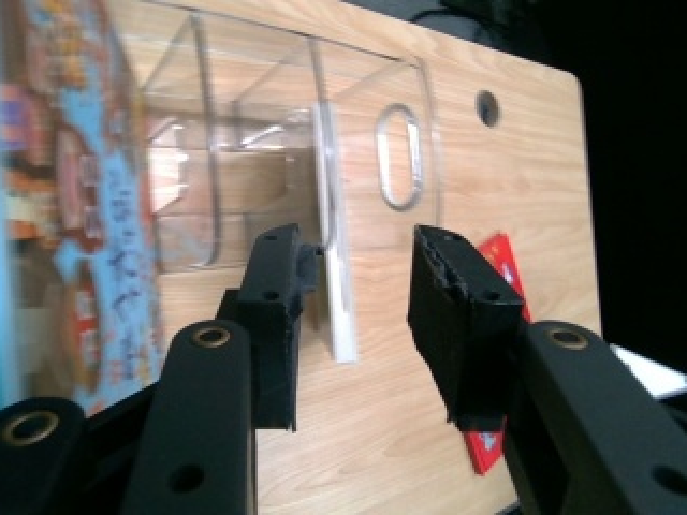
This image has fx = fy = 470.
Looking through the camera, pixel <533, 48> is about 1.637 m away.
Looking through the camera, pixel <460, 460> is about 0.557 m away.
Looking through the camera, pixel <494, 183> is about 0.629 m away.
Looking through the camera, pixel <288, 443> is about 0.418 m away.
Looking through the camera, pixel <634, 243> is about 1.283 m away.
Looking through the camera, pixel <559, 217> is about 0.723 m away.
